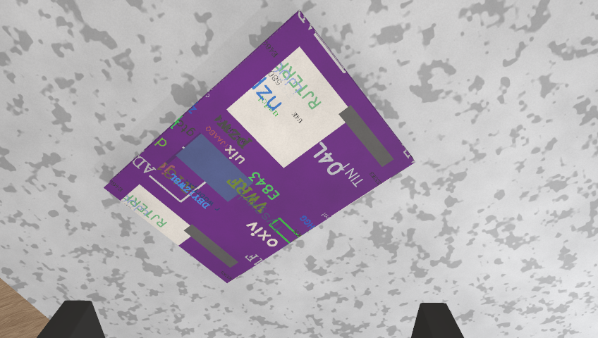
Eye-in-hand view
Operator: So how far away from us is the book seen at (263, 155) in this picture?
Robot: 23.2cm, roughly.
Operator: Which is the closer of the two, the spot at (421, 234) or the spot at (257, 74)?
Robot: The spot at (257, 74) is nearer.
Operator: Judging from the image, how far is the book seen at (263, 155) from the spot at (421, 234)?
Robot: roughly 13.6cm
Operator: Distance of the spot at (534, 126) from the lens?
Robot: Close to 23.2cm.
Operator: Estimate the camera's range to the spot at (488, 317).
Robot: Roughly 32.1cm from the viewpoint.
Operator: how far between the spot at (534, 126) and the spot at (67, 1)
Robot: It's about 28.5cm.
